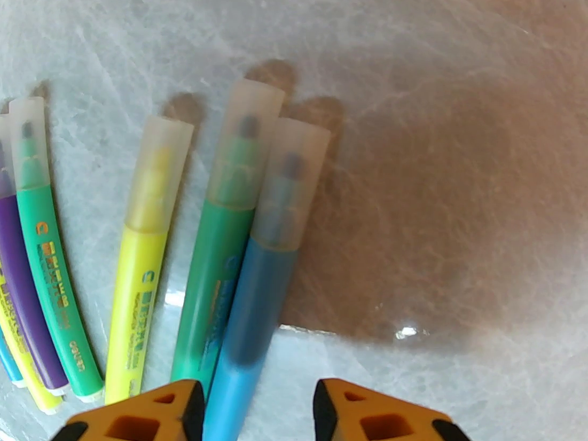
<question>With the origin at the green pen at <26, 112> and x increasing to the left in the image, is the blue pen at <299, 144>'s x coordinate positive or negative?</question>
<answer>Negative</answer>
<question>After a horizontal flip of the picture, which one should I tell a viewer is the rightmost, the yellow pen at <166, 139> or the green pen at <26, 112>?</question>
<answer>The green pen</answer>
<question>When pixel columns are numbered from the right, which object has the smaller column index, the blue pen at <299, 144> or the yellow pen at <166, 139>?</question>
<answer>The blue pen</answer>
